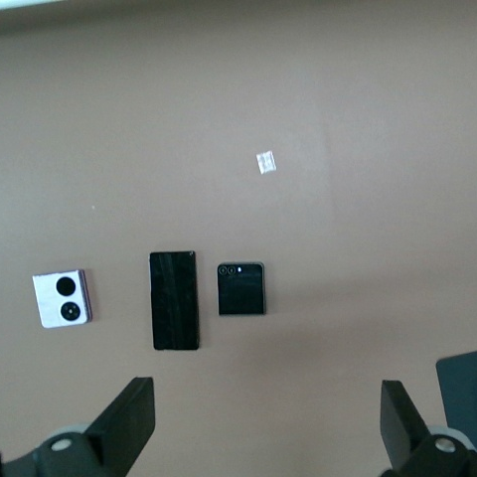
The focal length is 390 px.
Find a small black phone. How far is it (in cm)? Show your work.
Position in the image: (241, 289)
Opposite edges: (241, 262), (241, 315)
Span in pixels = 315 - 262 = 53 px
True span ≈ 8.3 cm
Distance from the camera = focal length × true span / span in pixels = 390 × 8.3 / 53 = 61.1 cm
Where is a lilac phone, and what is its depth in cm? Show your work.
Position in the image: (63, 299)
Opposite edges: (58, 273), (65, 325)
Span in pixels = √((65 - 58)² + (325 - 273)²) = 52 px
True span ≈ 8.4 cm
Distance from the camera = focal length × true span / span in pixels = 390 × 8.4 / 52 = 63.0 cm
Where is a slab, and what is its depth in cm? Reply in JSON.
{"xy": [174, 300], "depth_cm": 60.1}
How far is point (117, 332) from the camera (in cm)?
61.8
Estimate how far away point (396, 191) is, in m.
0.585
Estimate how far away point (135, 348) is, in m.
0.620
